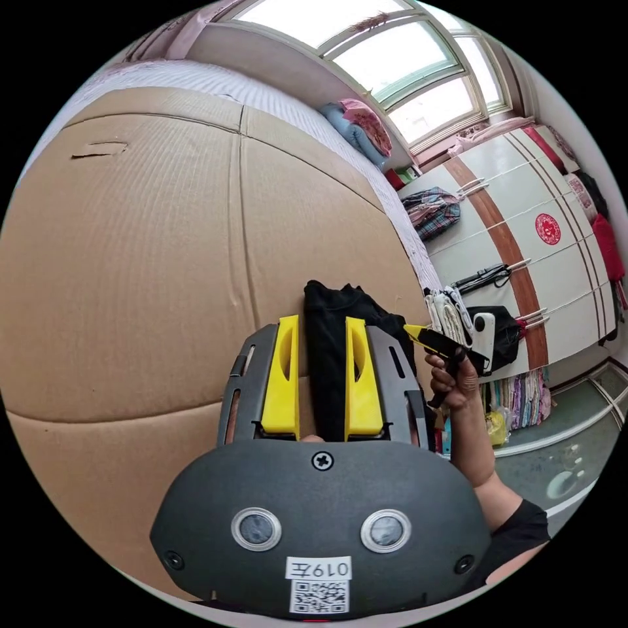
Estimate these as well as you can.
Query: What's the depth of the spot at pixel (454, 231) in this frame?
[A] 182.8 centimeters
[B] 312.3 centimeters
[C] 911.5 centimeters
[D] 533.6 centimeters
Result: [B]
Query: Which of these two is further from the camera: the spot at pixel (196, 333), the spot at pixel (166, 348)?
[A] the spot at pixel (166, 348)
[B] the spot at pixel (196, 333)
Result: [B]
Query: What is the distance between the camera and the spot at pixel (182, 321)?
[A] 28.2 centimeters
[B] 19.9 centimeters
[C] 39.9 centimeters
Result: [A]
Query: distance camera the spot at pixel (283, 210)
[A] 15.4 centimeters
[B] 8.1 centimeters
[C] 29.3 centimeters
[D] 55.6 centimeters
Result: [D]
